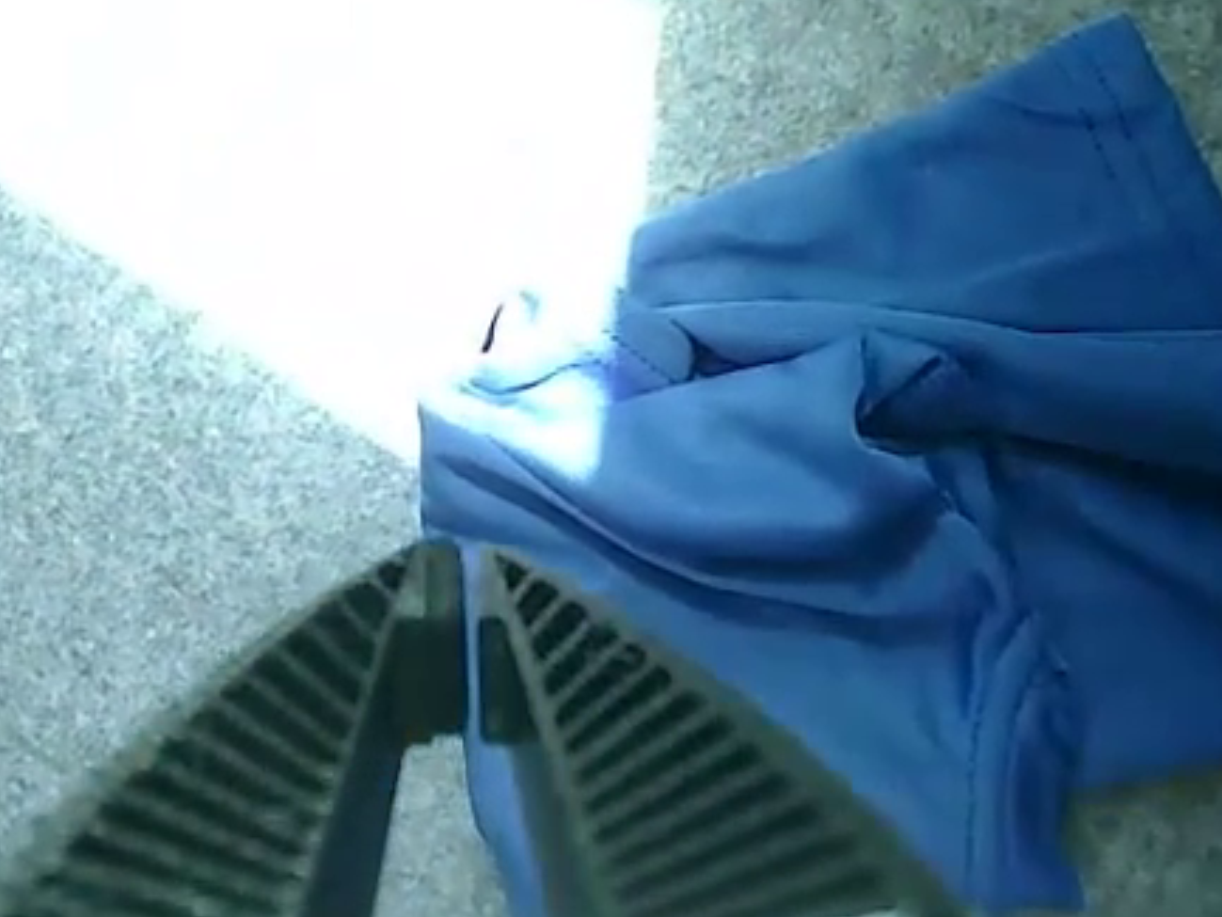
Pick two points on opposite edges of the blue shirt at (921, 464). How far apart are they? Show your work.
Actual size: about 15.0 cm
Edges: (779, 173), (1078, 784)
Size in pixels = sqrt((1078 - 779)^2 + (784 - 173)^2) = 680 px
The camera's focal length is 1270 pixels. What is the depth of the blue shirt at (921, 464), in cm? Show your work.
Distance from the camera = focal length * actual size / size in pixels = 1270 * 15.0 / 680 = 28.0 cm
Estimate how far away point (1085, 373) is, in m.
0.263
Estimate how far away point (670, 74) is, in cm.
31.9
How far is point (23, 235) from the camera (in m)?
0.347
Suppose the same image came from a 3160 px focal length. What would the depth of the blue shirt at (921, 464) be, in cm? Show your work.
Distance from the camera = focal length * actual size / size in pixels = 3160 * 15.0 / 680 = 69.7 cm
